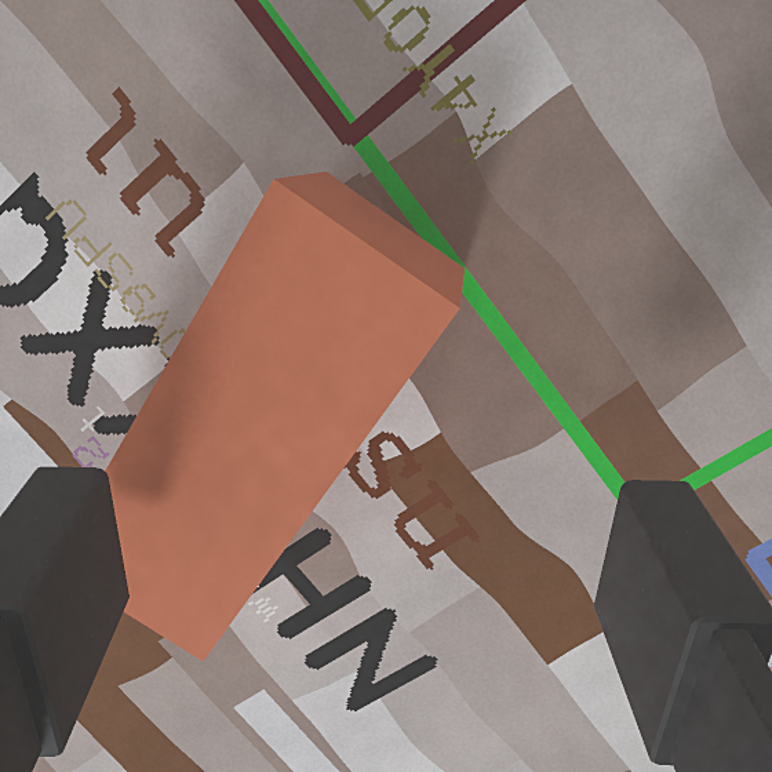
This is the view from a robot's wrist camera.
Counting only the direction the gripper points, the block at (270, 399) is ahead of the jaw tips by 14 millimetres.
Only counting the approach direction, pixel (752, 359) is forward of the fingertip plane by 39 millimetres.
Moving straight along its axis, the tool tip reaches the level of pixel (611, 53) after 53 millimetres.
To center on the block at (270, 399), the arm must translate left.
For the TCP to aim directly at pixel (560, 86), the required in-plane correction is 36 millimetres right and 62 millimetres up.
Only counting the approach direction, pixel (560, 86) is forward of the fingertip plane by 53 millimetres.
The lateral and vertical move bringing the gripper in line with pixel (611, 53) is 44 millimetres right and 68 millimetres up.
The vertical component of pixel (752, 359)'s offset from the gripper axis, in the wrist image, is 13 millimetres up.
